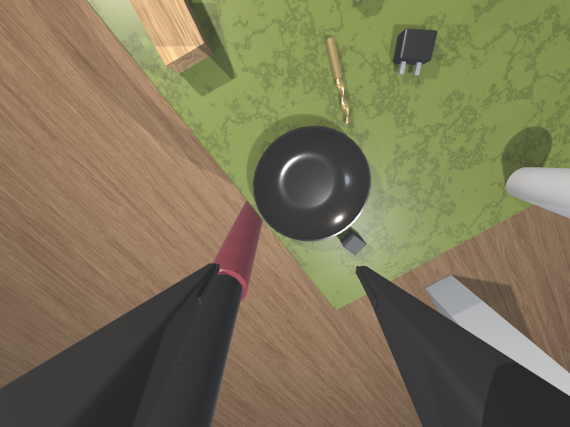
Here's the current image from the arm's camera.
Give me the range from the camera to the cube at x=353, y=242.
About 38.2 centimeters.
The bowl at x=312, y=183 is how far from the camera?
That's 37.0 centimeters.
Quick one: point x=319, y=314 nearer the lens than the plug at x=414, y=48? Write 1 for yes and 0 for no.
0
